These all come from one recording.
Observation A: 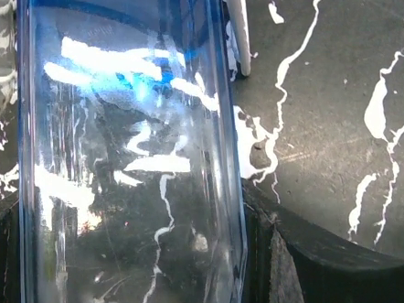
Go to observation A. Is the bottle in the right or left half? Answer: Left
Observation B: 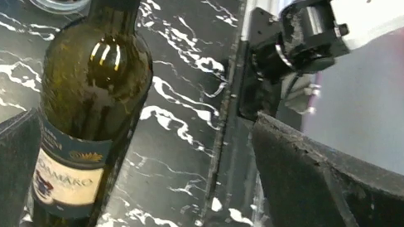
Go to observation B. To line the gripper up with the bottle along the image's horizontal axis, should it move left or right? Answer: Left
